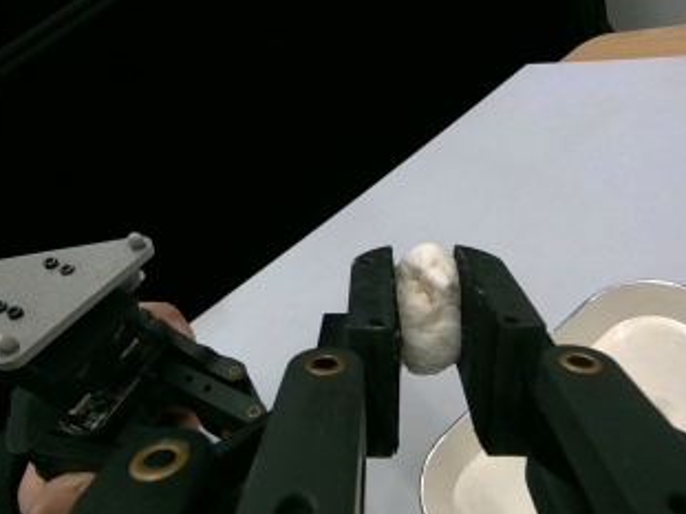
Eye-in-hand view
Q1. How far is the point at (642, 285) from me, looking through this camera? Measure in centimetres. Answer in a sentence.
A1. The camera is separated from the point at (642, 285) by 20.6 cm.

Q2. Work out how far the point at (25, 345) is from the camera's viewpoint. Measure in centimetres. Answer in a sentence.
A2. In this image, the depth of the point at (25, 345) is roughly 15.5 cm.

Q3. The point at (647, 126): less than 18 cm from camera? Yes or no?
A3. No

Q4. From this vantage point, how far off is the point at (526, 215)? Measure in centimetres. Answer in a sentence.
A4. Seen from the camera, the point at (526, 215) lies at a depth of 33.0 cm.

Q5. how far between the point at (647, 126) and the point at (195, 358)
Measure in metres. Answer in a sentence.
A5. From the point at (647, 126) to the point at (195, 358) it is 0.335 m.

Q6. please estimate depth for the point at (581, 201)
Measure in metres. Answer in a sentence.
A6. The z-distance from the camera to the point at (581, 201) is 0.307 m.

